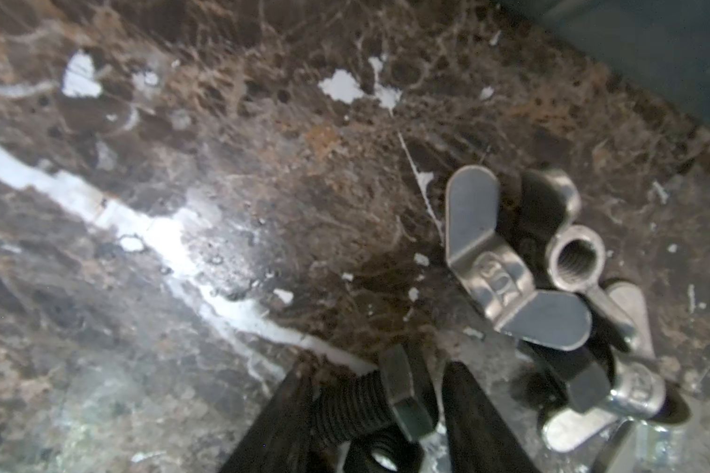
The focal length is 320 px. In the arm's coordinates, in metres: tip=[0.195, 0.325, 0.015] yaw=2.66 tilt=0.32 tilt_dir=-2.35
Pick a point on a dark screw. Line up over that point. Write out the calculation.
Dark screw: at (370, 402)
Going straight down, the gripper lands at: (376, 381)
Error right in the picture ≈ -0.003 m
Error up in the picture ≈ -0.001 m
Picture right, in the arm's axes = (cos(yaw), sin(yaw)) = (cos(2.66), sin(2.66)) = (-0.886, 0.463)
Picture up, in the arm's axes = (-sin(yaw), cos(yaw)) = (-0.463, -0.886)
Move = error right × picture right + error up × picture up = -0.003 × (-0.886, 0.463) + (-0.001) × (-0.463, -0.886) = (0.003, -0.001) m
Goal = tip + move = (0.195, 0.325) + (0.003, -0.001) = (0.198, 0.324) m
Length of the move = √(0.003² + (-0.001)²) = 0.003 m
Lined up before moving (within 0.02 m)? 0.003 < 0.02, so yes
